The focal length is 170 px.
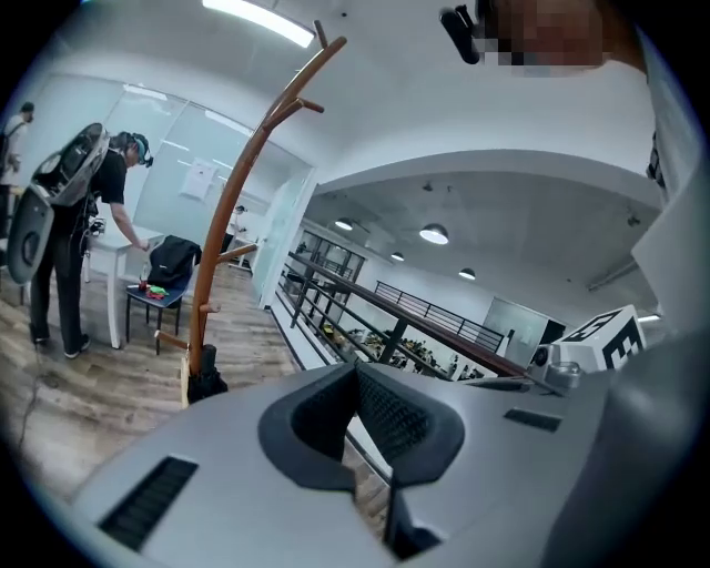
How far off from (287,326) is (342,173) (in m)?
2.306

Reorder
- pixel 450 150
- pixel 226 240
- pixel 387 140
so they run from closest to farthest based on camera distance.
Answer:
pixel 450 150
pixel 387 140
pixel 226 240

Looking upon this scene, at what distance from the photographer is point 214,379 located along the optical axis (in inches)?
12.36

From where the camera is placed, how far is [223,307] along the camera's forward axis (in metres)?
2.040

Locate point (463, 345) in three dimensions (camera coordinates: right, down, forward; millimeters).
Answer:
(596, 356, 790)

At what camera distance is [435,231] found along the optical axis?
2829mm

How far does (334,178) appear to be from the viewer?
2262 mm

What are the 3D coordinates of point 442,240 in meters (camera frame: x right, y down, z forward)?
(1.710, -0.793, 3.001)

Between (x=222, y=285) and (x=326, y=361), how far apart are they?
2.539m

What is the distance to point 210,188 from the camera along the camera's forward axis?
162.3cm

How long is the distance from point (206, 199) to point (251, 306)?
173.7 centimetres

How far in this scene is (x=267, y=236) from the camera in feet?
10.227

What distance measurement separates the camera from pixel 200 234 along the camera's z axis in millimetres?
1731

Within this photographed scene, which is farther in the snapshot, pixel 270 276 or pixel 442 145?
pixel 270 276

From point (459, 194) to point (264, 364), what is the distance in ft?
14.010

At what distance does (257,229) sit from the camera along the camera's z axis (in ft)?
15.585

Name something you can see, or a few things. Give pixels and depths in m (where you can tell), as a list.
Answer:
- white table (112, 246)
- black bag (171, 265)
- umbrella (206, 379)
- stand (236, 191): 0.270 m

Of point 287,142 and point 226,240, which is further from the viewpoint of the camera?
point 226,240
